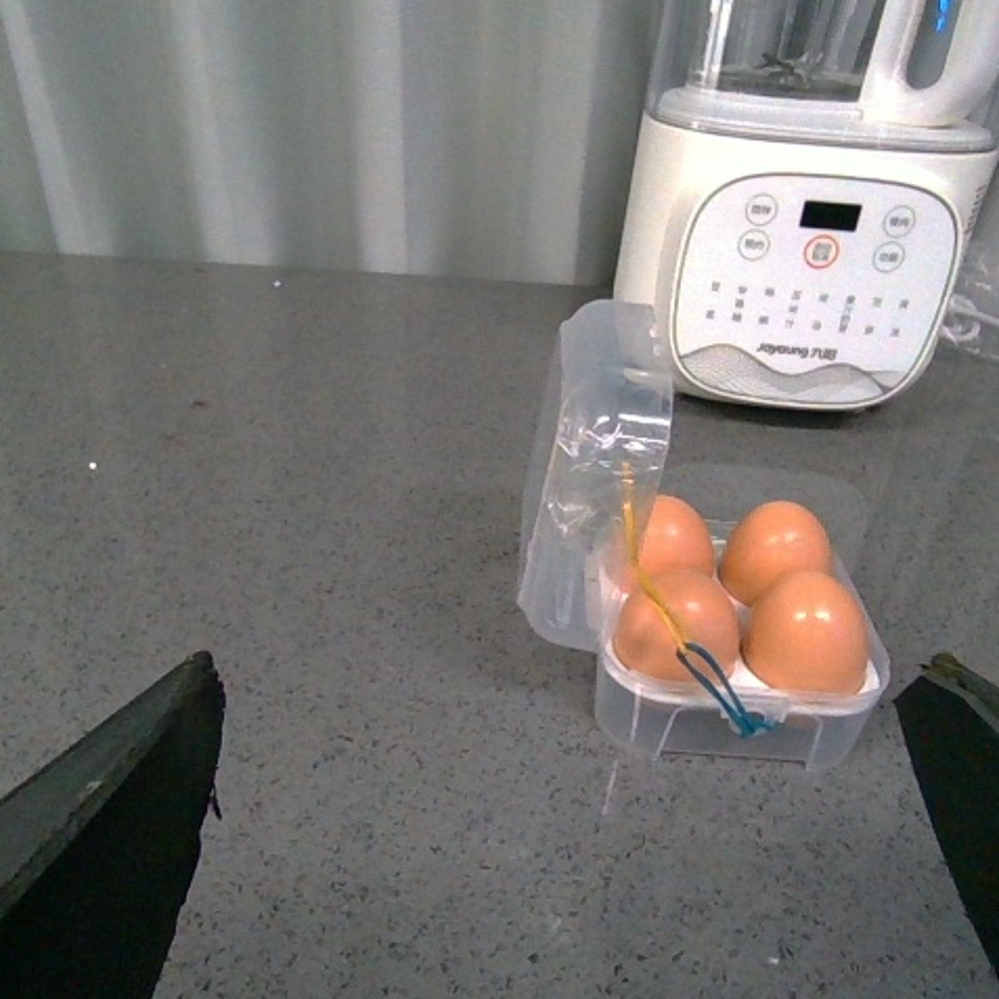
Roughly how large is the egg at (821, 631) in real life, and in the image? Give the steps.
Real span ≈ 3.8 cm
Opposite edges: (746, 631), (866, 631)
Apparent span = 866 - 746 = 120 px
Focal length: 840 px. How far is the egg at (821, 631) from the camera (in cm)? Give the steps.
Distance from the camera = focal length · real span / apparent span = 840 · 3.8 / 120 = 26.6 cm
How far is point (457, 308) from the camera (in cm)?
69.7
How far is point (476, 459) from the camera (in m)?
0.474
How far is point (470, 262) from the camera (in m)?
0.753
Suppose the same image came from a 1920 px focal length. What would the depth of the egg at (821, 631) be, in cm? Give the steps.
Distance from the camera = focal length · real span / apparent span = 1920 · 3.8 / 120 = 60.8 cm
